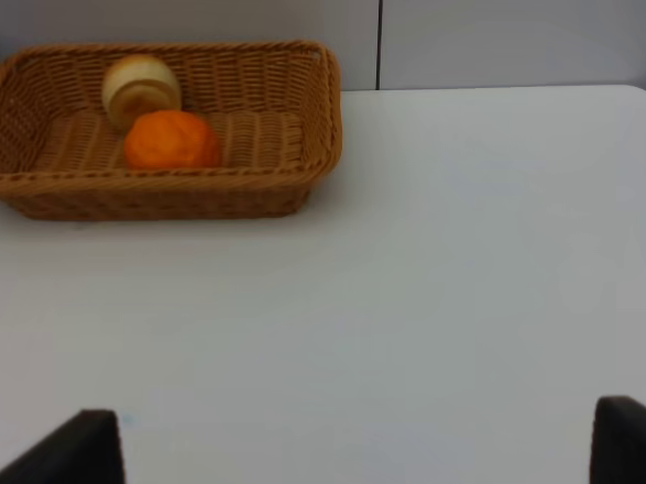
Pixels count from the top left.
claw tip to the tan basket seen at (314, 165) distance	38 centimetres.
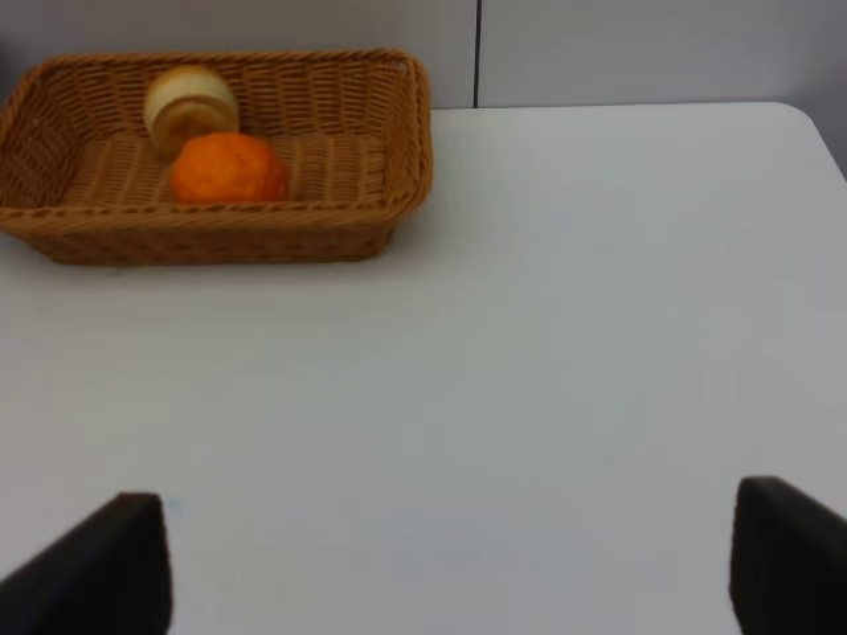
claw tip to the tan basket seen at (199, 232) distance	41 centimetres.
